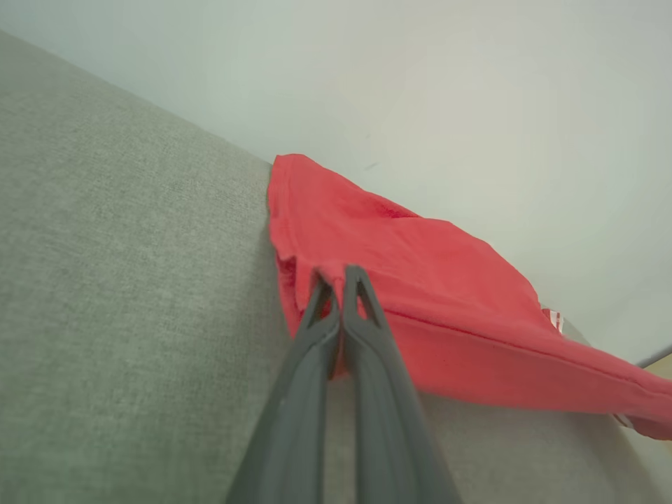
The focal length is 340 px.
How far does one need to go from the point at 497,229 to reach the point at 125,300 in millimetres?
616

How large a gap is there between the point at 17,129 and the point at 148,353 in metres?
0.132

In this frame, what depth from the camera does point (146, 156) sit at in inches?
7.85

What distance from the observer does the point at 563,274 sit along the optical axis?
718 millimetres

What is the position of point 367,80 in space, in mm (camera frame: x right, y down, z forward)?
(41, -214, 427)

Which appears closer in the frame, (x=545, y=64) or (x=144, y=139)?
(x=144, y=139)

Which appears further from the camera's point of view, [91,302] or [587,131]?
[587,131]

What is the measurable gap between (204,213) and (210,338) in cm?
8.1

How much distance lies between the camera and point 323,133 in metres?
0.463

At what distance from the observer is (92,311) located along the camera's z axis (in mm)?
118

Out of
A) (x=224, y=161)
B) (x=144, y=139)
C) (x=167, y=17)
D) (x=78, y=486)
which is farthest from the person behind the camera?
(x=167, y=17)

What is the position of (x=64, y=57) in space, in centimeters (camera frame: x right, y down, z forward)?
(-29.7, -21.4, 36.8)

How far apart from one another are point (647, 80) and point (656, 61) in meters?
0.026

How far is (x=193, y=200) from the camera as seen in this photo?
7.66 inches

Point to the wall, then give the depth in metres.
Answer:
(520, 106), 0.472 metres

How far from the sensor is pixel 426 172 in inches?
20.46

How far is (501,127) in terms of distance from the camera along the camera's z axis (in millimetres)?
489

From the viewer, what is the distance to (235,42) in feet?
1.259
